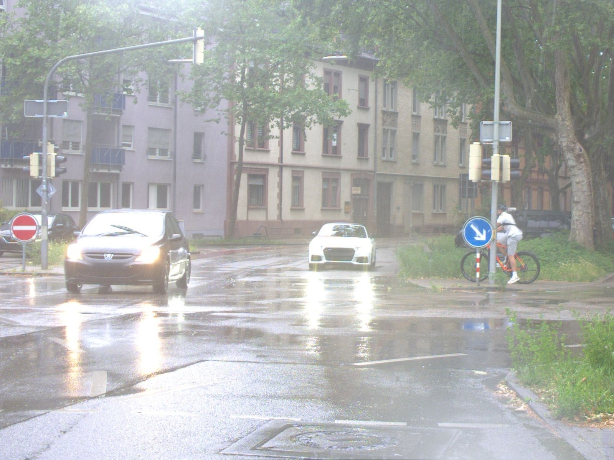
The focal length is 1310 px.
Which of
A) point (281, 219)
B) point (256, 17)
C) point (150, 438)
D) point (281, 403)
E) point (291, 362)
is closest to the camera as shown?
point (150, 438)

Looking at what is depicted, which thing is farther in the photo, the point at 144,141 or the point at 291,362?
the point at 144,141

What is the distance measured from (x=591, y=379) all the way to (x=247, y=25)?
58599mm

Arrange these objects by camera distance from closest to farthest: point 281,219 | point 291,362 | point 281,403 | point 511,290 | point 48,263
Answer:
point 281,403
point 291,362
point 511,290
point 48,263
point 281,219

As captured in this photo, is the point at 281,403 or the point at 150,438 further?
the point at 281,403

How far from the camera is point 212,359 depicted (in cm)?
1267

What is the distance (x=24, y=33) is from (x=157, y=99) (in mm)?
9673

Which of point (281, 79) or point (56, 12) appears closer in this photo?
point (56, 12)

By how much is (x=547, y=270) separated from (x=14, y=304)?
12.2 metres

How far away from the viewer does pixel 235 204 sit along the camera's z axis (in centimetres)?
7284

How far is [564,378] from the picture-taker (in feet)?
35.7

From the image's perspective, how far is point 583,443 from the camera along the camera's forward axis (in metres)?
8.70

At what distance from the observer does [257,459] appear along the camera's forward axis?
783 centimetres

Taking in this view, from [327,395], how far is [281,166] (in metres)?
66.0

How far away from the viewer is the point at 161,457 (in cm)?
789

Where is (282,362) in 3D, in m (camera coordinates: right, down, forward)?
(-0.23, 1.25, 12.43)

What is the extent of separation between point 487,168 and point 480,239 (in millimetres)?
2678

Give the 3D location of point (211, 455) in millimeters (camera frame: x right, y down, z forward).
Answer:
(-579, 1354, 7952)

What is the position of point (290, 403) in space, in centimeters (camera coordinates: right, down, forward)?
(-13, 132, 1003)

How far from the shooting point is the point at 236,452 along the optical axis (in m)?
8.09

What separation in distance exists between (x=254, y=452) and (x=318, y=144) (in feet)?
236

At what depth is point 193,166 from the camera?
228ft

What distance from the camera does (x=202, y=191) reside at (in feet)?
231
